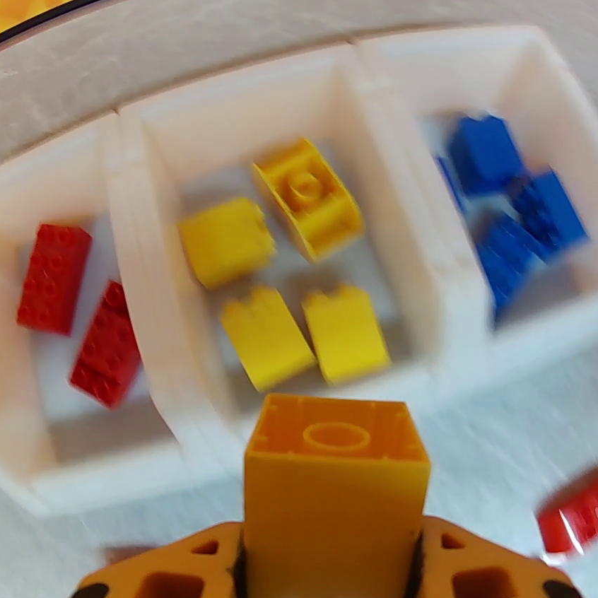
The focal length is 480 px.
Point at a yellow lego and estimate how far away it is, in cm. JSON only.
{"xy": [323, 215], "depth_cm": 23.3}
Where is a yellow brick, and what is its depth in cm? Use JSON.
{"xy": [263, 331], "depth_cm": 22.6}
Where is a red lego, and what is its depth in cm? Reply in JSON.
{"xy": [59, 256], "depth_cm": 24.5}
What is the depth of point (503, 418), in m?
0.252
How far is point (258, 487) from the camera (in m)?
0.074
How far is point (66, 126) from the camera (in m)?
0.292
